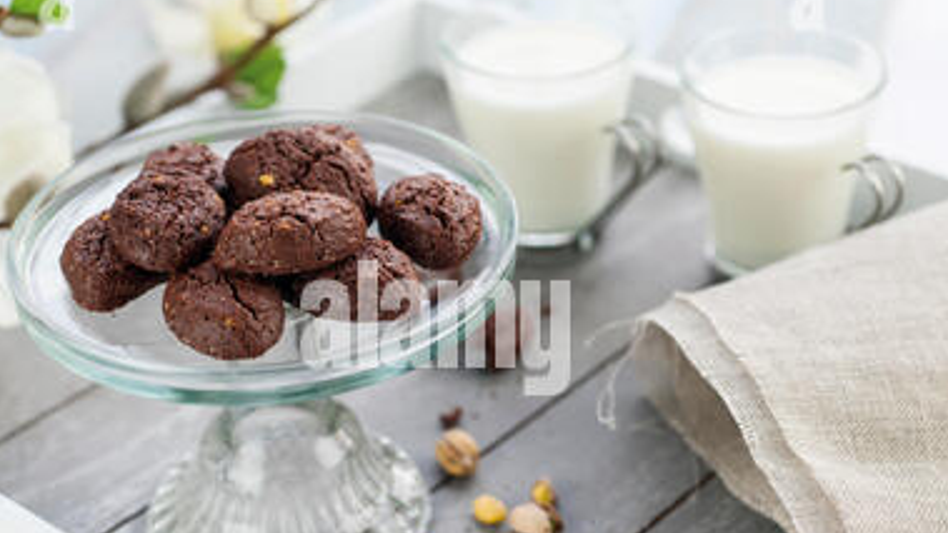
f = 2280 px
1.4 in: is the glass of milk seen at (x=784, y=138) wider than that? Yes.
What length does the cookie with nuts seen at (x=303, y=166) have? About 1.9 in.
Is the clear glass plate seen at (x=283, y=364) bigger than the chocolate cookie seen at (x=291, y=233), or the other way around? The clear glass plate.
